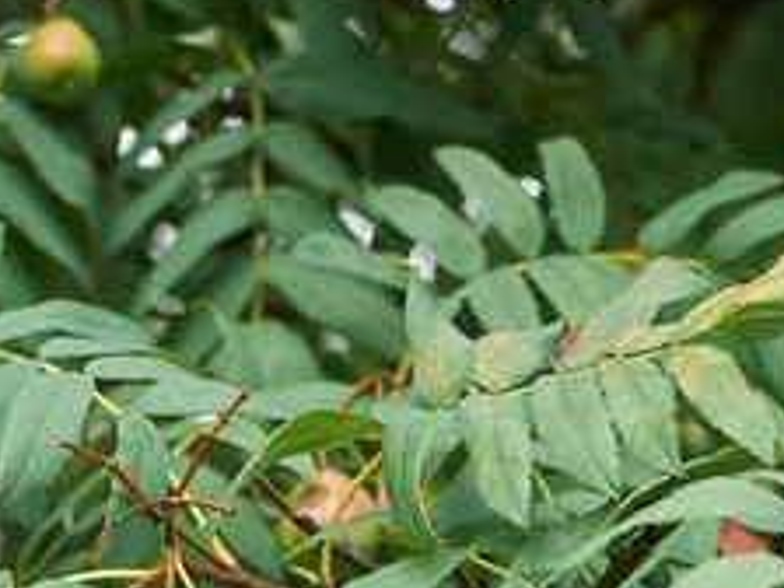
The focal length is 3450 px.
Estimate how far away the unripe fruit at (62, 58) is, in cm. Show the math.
Edge pixels: (61, 16), (61, 99)
Real size ≈ 2.3 cm
Size in the image = 99 - 16 = 83 px
Distance = focal length × real size / size in the image = 3450 × 2.3 / 83 = 95.6 cm
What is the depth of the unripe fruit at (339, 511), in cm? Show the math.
Edge pixels: (288, 503), (386, 503)
Real size ≈ 2.2 cm
Size in the image = 386 - 288 = 98 px
Distance = focal length × real size / size in the image = 3450 × 2.2 / 98 = 77.4 cm
